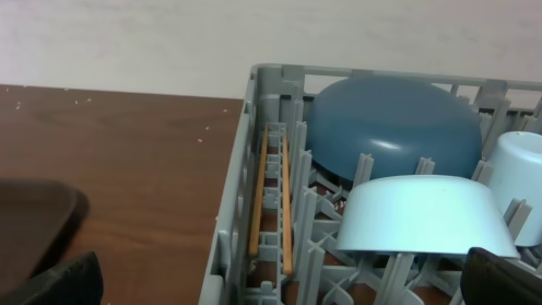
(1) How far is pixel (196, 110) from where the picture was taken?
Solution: roughly 569 mm
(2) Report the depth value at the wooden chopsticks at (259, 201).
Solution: roughly 352 mm
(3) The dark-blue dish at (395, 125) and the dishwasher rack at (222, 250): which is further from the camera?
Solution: the dark-blue dish
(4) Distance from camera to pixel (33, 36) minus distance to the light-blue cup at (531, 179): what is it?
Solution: roughly 274 mm
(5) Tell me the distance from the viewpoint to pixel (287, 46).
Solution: roughly 556 mm
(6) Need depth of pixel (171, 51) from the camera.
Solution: roughly 568 mm
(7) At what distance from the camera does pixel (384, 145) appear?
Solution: roughly 324 mm
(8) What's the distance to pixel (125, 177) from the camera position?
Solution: roughly 411 mm
